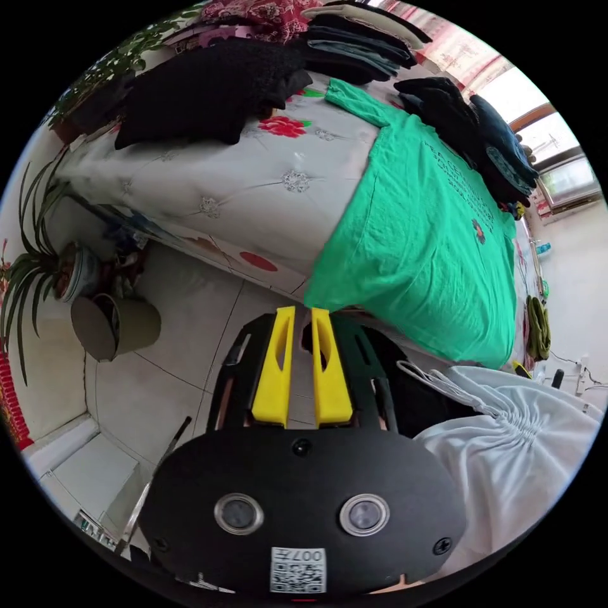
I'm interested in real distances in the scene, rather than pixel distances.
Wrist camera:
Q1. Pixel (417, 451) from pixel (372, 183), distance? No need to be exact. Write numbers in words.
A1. fourteen inches

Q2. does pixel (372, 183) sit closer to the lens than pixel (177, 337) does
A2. yes

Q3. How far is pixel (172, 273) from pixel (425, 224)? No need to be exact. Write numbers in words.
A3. fifty-seven inches

